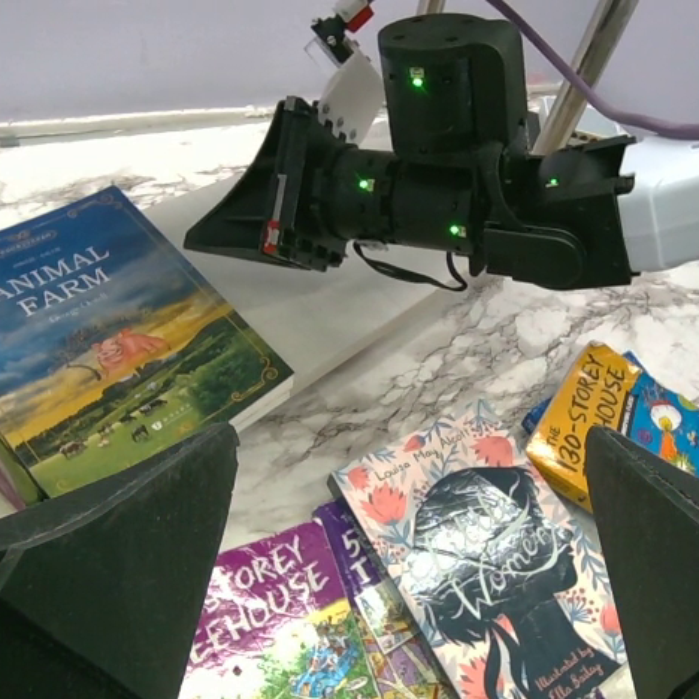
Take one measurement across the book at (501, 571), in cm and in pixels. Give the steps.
True size ≈ 12.5 cm
Opposite edges: (417, 620), (578, 528)
Size in pixels = sqrt((578 - 417)^2 + (620 - 528)^2) = 185 px
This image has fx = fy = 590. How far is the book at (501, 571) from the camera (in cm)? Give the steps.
Distance from the camera = focal length * true size / size in pixels = 590 * 12.5 / 185 = 39.9 cm
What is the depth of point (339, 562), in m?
0.376
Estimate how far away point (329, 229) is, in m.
0.368
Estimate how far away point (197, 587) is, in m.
0.124
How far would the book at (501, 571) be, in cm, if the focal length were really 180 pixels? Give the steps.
Distance from the camera = focal length * true size / size in pixels = 180 * 12.5 / 185 = 12.2 cm
